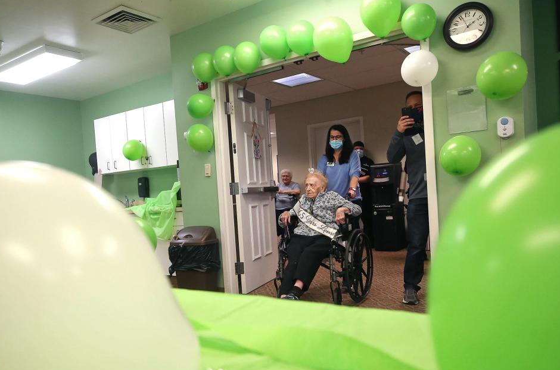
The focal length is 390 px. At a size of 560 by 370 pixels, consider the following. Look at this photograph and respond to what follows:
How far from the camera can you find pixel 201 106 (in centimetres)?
339

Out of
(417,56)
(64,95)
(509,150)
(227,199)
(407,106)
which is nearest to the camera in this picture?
(509,150)

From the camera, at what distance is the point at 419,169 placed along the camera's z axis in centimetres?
286

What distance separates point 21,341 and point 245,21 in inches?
129

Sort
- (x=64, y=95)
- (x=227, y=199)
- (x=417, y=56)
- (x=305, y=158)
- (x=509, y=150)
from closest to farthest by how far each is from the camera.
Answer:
(x=509, y=150) → (x=417, y=56) → (x=227, y=199) → (x=64, y=95) → (x=305, y=158)

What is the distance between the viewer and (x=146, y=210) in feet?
14.9

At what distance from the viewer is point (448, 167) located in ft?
7.79

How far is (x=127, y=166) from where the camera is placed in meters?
5.33

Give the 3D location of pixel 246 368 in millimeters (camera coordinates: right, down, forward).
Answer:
(-64, 350, 738)

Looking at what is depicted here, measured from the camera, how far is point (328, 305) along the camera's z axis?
3.52 ft

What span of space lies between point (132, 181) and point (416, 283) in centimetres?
441

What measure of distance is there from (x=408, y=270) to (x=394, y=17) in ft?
5.82

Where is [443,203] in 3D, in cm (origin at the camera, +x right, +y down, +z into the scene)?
(109, 12, 258)

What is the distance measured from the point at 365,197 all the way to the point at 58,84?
4.65m

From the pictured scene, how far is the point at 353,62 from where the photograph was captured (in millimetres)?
5291

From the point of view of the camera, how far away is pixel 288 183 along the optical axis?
6.59 meters

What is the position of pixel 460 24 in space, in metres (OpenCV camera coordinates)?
(1.15, -1.02, 2.45)

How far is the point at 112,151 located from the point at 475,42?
474 cm

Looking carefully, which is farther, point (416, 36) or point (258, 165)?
point (258, 165)

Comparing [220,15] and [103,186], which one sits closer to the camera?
[220,15]

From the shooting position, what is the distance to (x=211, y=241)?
348cm

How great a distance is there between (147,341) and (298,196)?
5998mm

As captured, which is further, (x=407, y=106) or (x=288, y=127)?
(x=288, y=127)
